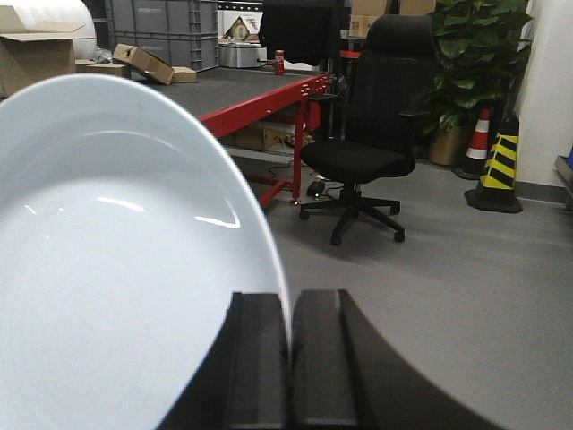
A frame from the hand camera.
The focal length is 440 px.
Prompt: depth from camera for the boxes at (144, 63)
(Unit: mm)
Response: approximately 2150 mm

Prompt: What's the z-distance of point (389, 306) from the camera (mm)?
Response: approximately 1863 mm

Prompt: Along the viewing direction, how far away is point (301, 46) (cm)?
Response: approximately 272.4 cm

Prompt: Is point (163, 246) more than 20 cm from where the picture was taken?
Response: no

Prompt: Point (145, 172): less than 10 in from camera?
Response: yes

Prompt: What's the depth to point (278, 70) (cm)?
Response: approximately 270.8 cm

